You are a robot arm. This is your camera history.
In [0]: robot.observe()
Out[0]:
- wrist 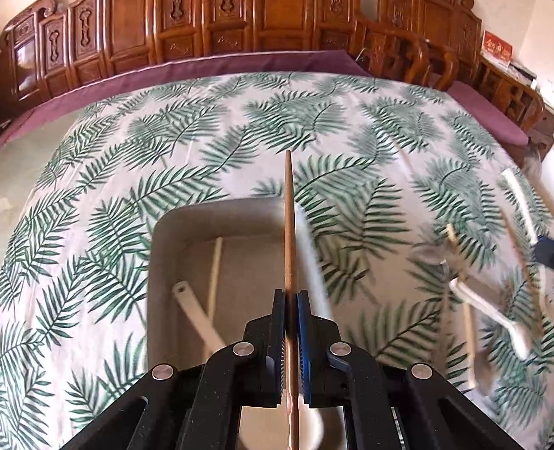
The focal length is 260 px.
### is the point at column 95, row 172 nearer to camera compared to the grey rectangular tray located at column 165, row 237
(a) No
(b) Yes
a

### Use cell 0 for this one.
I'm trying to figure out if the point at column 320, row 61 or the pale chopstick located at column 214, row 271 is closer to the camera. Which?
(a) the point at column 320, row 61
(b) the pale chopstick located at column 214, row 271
b

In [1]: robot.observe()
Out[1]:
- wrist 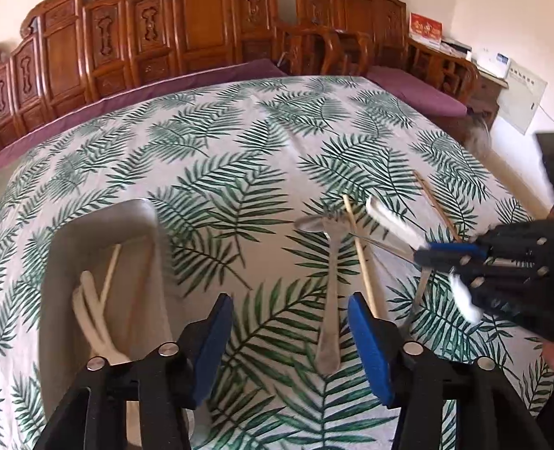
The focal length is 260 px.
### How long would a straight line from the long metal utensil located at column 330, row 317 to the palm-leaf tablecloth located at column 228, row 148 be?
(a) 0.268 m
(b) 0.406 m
a

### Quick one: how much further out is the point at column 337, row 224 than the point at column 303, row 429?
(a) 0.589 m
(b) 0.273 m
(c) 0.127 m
c

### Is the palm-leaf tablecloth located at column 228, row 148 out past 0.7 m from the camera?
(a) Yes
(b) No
b

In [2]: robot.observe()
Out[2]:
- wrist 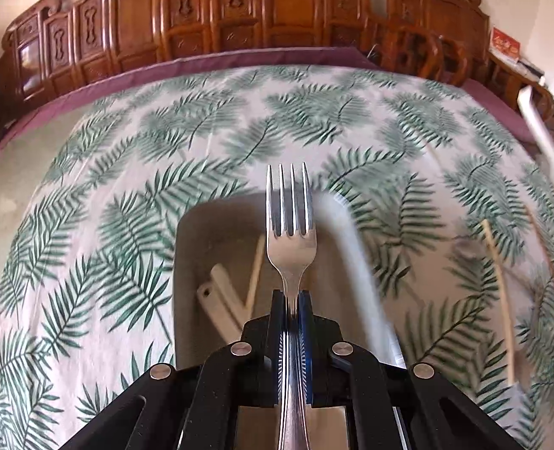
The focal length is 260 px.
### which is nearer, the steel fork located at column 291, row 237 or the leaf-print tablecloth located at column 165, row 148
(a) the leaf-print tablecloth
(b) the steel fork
b

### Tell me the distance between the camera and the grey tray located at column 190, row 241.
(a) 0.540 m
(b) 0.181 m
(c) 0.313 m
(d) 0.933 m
b

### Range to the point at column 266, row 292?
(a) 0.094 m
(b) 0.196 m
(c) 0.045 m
b

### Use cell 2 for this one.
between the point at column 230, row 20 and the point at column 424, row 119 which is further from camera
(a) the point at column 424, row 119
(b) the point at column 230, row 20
b

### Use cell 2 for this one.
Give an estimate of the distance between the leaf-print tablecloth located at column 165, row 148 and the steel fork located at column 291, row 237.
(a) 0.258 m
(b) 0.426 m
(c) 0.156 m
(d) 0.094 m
a

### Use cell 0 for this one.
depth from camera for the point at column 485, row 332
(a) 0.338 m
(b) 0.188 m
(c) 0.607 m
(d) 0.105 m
b

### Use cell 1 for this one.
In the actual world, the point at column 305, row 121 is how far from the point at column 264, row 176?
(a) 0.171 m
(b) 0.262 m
a

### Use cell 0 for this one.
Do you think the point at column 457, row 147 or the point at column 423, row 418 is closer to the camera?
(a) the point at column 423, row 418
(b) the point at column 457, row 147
a

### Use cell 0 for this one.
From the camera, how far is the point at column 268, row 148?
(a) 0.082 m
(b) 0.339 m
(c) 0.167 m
b

